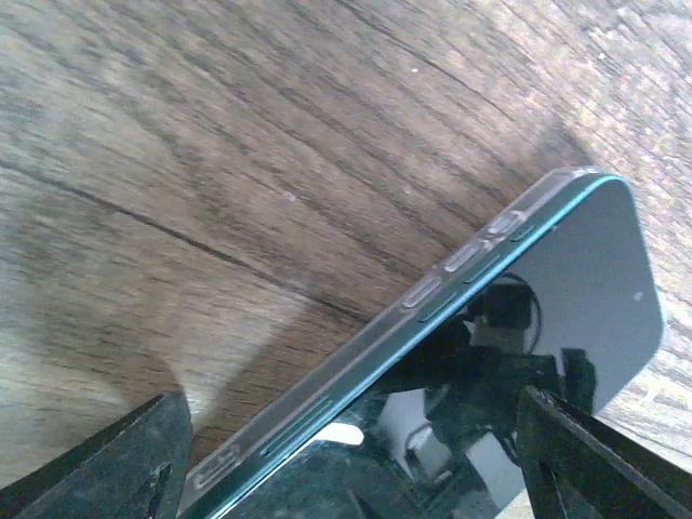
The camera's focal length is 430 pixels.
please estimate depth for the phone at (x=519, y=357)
About 11.4 cm.

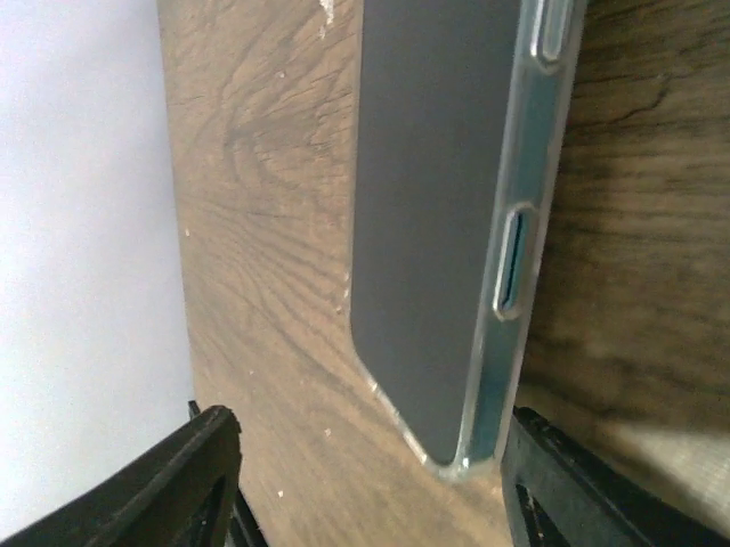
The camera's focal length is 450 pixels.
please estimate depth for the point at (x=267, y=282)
About 24.7 cm.

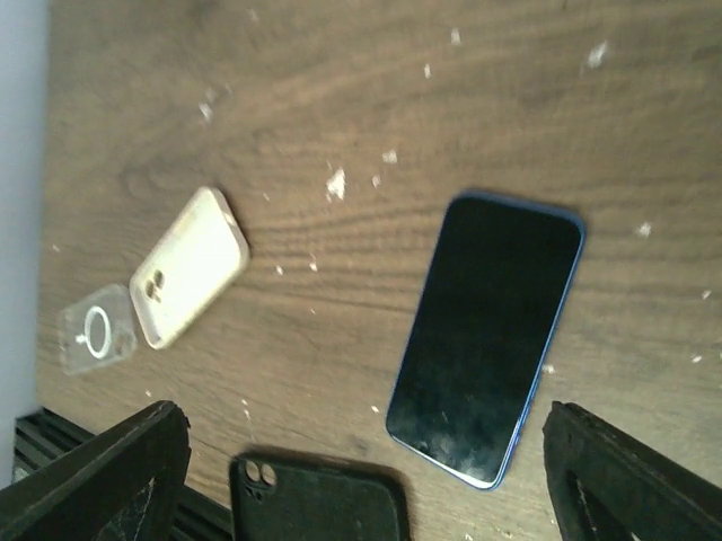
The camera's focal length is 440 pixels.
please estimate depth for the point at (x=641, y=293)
About 19.4 cm.

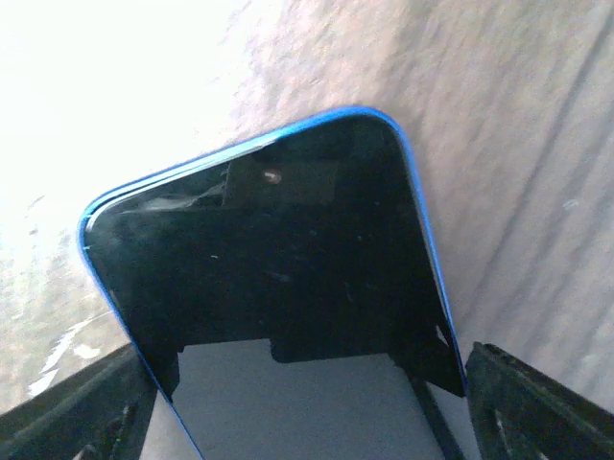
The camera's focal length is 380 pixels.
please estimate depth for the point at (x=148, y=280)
About 8.7 cm.

